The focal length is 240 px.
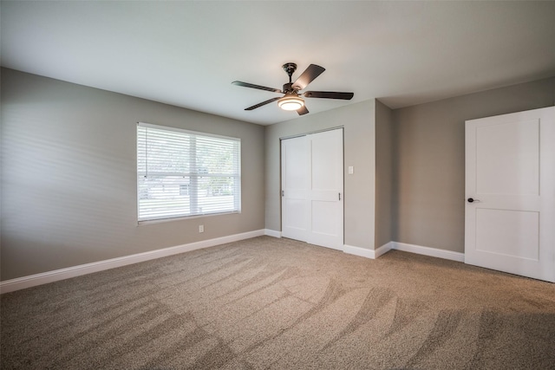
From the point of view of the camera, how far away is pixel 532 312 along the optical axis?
2148 mm

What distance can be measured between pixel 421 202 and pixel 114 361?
4.27 metres

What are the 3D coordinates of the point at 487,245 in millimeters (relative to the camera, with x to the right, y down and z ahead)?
(2832, 817, 3205)

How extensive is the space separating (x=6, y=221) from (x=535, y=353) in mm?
4951

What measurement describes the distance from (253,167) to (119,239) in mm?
2732

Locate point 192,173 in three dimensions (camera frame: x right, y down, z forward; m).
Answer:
(-1.49, -0.20, 4.18)

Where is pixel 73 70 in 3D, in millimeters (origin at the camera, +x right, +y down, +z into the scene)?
(-2328, -1305, 2713)

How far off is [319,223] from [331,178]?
2.88 feet

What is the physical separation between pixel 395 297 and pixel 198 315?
195 centimetres

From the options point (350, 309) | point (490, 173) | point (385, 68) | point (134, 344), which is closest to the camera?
point (134, 344)

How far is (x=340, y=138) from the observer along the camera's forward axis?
4102 millimetres

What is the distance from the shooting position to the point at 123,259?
3416mm

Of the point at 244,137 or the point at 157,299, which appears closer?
the point at 157,299

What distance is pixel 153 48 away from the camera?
230 centimetres

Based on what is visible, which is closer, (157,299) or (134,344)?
(134,344)

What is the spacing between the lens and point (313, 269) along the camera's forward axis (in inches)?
128

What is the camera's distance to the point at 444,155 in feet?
12.1

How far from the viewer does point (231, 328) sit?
1.95 meters

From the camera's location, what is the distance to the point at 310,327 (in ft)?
6.44

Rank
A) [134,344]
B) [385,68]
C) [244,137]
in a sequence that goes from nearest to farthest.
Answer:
[134,344]
[385,68]
[244,137]

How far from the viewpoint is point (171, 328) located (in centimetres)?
196

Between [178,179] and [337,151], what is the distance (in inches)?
109
